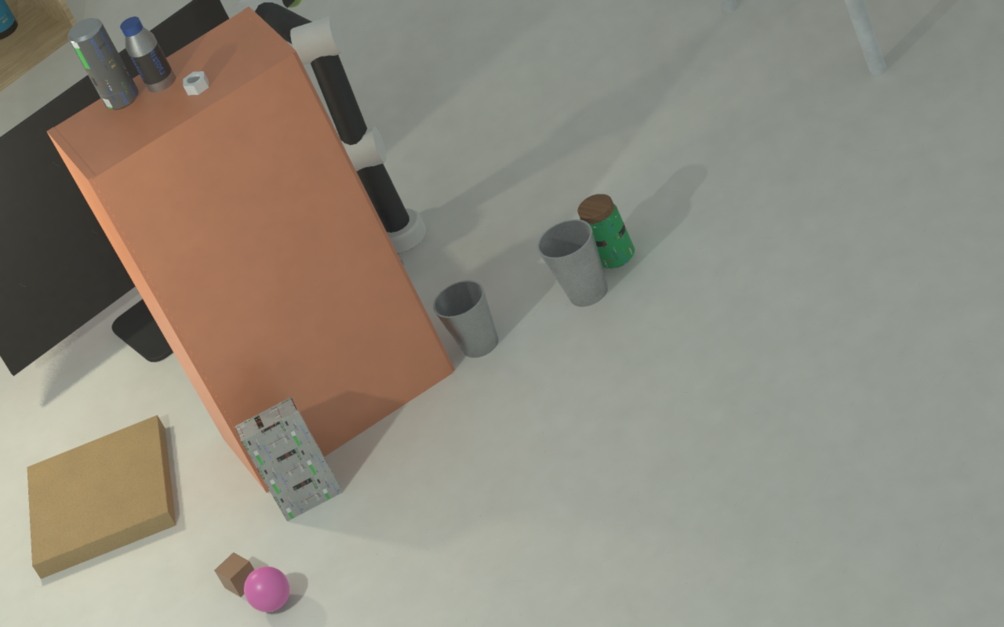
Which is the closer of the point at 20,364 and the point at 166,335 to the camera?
the point at 166,335

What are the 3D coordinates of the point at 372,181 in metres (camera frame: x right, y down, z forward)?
(-0.210, -0.214, 4.941)

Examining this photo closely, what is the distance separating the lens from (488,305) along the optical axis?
4715 mm

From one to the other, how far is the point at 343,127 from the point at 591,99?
485mm

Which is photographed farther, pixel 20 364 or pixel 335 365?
pixel 20 364

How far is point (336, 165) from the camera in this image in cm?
447.0

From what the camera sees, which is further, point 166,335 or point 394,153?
point 394,153

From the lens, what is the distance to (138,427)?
486.7 centimetres

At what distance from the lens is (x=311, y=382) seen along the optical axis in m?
4.622

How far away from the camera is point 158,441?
482.2cm

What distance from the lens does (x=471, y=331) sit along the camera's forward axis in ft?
15.419

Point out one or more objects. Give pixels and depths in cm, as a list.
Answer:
- bottle [147,56]: 436.7 cm
- jar [607,230]: 473.3 cm

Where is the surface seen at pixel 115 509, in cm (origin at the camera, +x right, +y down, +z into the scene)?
(-59.8, 30.3, 473.2)

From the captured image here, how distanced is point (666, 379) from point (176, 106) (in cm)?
83.2

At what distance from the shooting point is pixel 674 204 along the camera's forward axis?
15.925ft

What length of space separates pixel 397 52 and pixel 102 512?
3.794ft

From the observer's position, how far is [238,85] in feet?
14.242

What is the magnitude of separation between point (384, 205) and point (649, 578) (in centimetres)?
99.3
